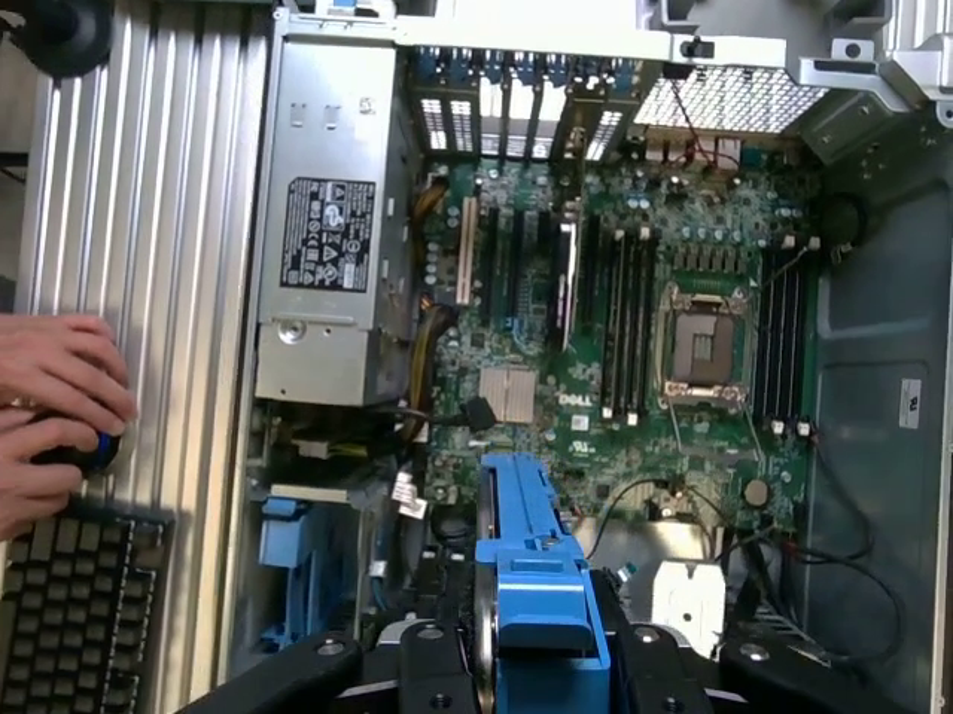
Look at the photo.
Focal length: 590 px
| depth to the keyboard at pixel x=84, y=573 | 46.5 cm |
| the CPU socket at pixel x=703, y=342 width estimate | 7.8 cm |
